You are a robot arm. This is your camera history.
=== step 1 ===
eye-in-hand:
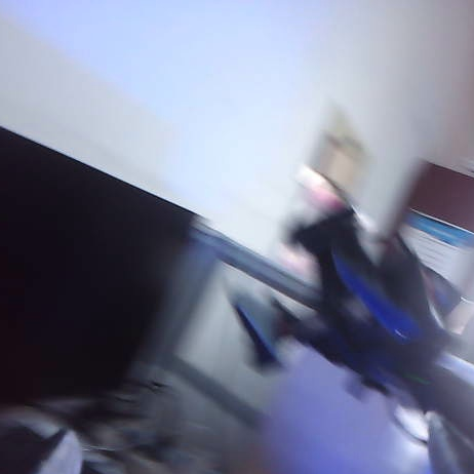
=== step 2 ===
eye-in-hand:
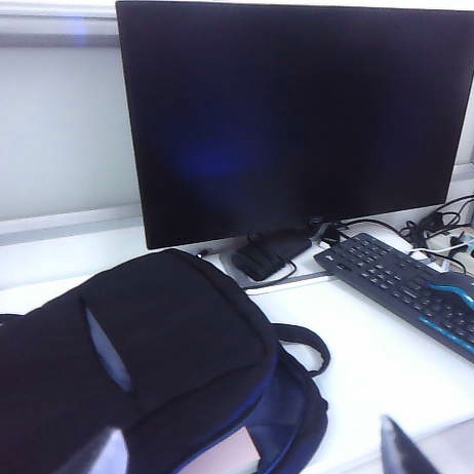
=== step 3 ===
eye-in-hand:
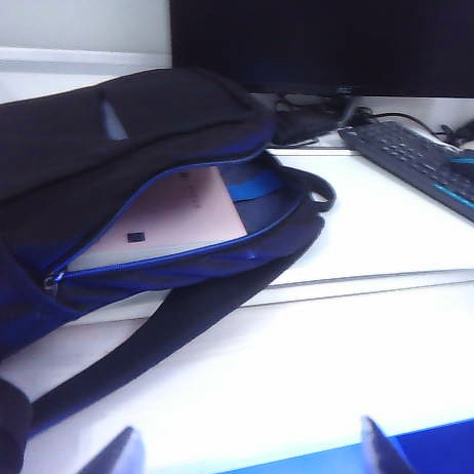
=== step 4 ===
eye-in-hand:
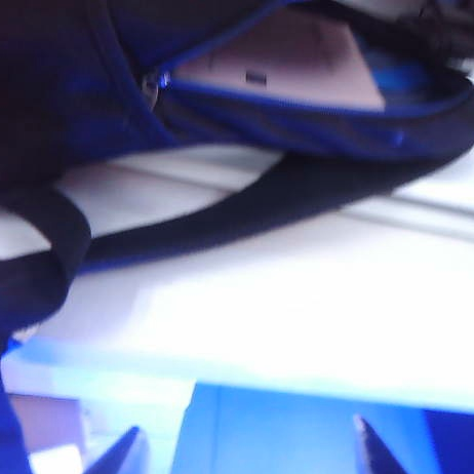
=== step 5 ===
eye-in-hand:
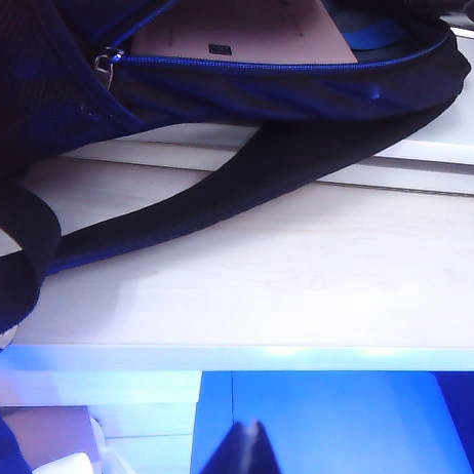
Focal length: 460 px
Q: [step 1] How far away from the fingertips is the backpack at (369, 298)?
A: That's about 23.2 centimeters.
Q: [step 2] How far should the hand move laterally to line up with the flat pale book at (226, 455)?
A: 5.8 centimeters to the left, approximately.
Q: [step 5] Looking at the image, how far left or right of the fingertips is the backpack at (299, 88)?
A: 0.9 centimeters to the right, more or less.
